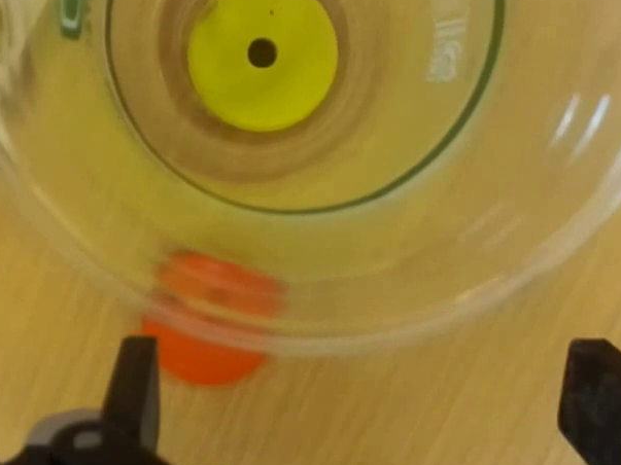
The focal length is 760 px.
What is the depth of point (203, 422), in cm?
21.5
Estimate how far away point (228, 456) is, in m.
0.218
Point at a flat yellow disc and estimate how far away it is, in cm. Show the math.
Location: (263, 92)
Endpoints: (186, 54), (337, 54)
Size in pixels = 337 - 186 = 151 px
Physical size ≈ 3.7 cm
Distance = focal length · physical size / size in pixels = 760 · 3.7 / 151 = 18.6 cm
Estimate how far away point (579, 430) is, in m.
0.153
